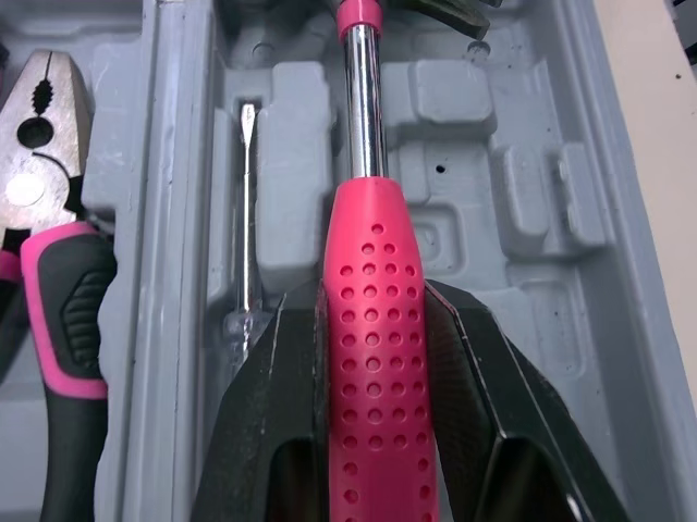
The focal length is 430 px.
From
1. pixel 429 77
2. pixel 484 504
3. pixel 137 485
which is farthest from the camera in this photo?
pixel 429 77

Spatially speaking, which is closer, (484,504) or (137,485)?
(484,504)

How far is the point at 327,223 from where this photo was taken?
0.335 ft

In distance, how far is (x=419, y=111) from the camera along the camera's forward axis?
115mm

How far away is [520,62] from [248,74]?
88 mm

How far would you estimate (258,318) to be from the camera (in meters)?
0.10

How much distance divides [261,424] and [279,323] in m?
0.02

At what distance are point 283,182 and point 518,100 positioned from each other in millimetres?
82

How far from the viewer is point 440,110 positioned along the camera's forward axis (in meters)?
0.12

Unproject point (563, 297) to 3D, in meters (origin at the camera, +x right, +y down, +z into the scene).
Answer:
(0.060, 0.010, 0.119)

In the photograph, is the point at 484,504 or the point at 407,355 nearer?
the point at 484,504

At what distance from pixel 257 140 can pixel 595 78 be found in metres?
0.09

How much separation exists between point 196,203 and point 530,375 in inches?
3.12

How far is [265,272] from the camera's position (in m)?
0.10

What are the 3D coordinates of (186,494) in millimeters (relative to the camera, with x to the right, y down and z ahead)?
(-32, 46, 83)

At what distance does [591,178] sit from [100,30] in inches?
5.98

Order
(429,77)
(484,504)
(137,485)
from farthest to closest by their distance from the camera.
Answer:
(429,77) → (137,485) → (484,504)

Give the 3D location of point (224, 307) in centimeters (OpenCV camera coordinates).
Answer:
(-2.9, 1.1, 10.1)

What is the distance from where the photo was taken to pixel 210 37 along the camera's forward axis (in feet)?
0.37

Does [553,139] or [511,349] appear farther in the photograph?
[553,139]

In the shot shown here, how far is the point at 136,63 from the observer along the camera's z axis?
112 millimetres

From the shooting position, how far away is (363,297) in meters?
0.09

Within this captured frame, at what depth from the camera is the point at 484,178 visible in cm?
12.7
